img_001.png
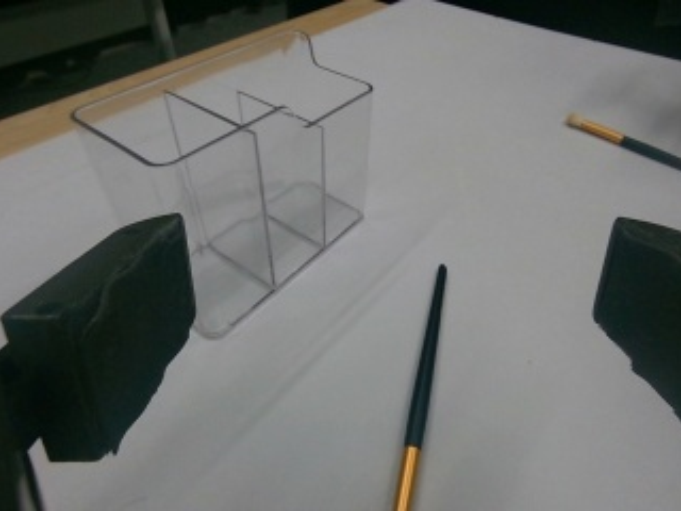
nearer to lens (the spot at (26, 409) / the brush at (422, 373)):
spot at (26, 409)
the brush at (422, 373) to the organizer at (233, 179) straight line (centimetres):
12
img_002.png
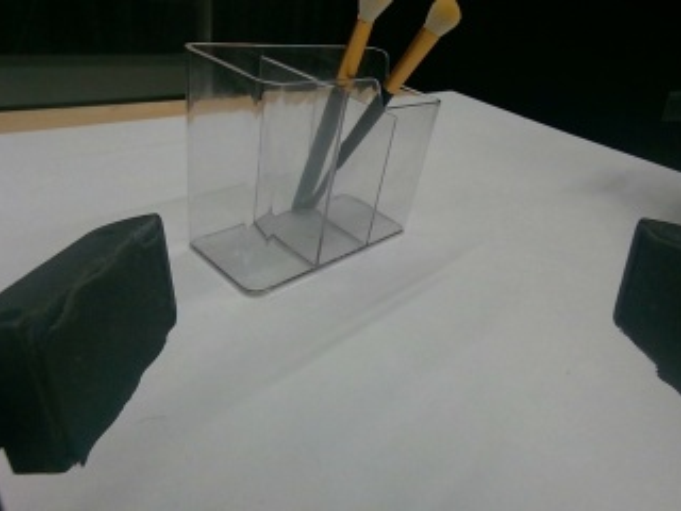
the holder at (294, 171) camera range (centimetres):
20
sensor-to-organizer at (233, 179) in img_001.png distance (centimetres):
19
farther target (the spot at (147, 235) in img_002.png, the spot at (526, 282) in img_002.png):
spot at (526, 282) in img_002.png
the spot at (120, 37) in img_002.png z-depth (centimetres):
185
